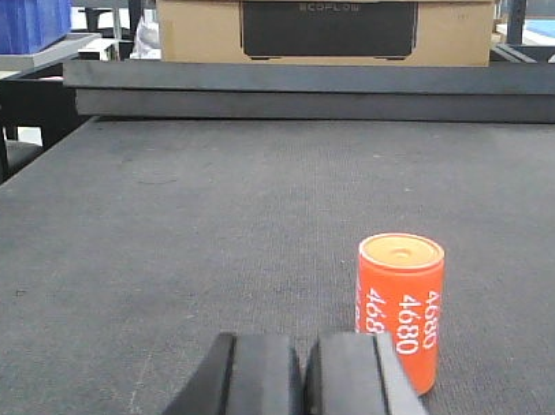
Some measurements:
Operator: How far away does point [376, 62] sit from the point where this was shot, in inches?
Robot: 36.0 in
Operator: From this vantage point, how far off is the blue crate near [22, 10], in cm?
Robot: 141.5 cm
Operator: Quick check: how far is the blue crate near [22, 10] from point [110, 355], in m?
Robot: 1.207 m
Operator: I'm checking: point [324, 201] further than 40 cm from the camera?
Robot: yes
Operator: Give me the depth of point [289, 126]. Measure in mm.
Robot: 888 mm
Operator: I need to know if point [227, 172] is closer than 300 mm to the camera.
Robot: no
